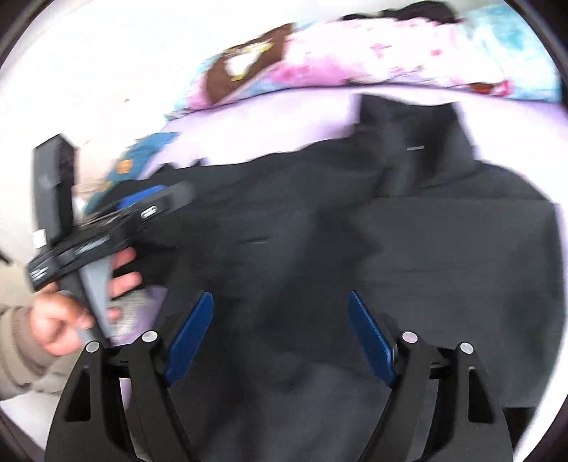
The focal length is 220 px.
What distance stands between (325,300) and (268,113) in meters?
0.580

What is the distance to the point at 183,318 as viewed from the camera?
8.5 cm

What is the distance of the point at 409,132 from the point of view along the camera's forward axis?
0.261 metres

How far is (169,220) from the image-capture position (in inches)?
13.57

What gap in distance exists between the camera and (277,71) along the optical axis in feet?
1.881

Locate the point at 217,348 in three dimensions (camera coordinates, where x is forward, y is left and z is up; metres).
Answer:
(0.249, 0.081, -0.143)

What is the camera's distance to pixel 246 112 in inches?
26.33

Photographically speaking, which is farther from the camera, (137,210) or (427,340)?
(427,340)

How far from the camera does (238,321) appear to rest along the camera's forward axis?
0.245 meters

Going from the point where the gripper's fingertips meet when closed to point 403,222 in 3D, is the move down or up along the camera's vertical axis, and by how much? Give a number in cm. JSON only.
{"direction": "up", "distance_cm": 5.4}

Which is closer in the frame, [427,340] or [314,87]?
[427,340]

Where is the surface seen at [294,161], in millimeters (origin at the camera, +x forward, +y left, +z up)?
(354, -24, 129)

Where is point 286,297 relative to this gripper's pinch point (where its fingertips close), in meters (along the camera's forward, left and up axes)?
(0.119, -0.007, -0.034)

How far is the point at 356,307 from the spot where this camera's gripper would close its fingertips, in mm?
47

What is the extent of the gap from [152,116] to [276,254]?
144.2cm

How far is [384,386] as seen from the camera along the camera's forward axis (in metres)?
0.154

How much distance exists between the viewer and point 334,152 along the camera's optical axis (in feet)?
1.081

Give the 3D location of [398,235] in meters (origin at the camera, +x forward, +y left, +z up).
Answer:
(0.220, -0.133, 0.002)

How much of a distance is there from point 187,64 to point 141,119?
58.2 centimetres

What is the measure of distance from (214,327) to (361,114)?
0.385m

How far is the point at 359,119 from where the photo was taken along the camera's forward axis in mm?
298

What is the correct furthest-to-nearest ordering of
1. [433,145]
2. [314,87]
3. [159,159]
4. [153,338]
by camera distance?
[159,159] > [314,87] > [433,145] > [153,338]

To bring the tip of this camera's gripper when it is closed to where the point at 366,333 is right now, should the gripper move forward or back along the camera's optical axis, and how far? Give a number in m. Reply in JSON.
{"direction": "back", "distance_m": 0.044}

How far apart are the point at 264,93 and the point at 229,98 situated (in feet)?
0.466

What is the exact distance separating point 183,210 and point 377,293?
0.344 meters

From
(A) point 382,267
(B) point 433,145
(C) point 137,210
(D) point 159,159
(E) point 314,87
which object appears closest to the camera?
(C) point 137,210
